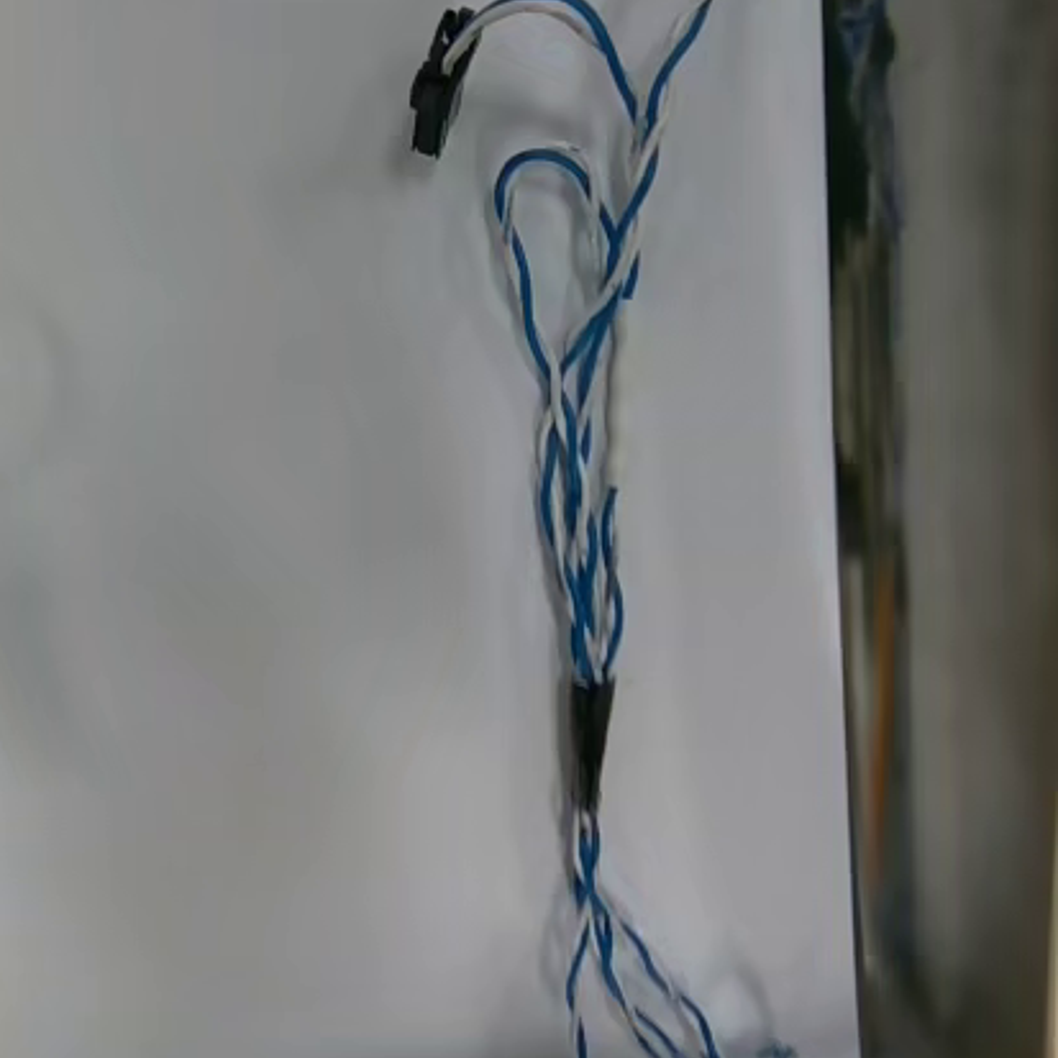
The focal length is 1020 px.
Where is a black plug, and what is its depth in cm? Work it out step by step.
Pixel: (431, 101)
Opposite edges: (417, 153), (461, 8)
Size in pixels = sqrt((461 - 417)^2 + (153 - 8)^2) = 152 px
Physical size ≈ 1.6 cm
Distance = focal length * physical size / size in pixels = 1020 * 1.6 / 152 = 10.7 cm
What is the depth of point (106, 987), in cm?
15.1
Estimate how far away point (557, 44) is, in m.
0.112
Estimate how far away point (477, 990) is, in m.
0.158
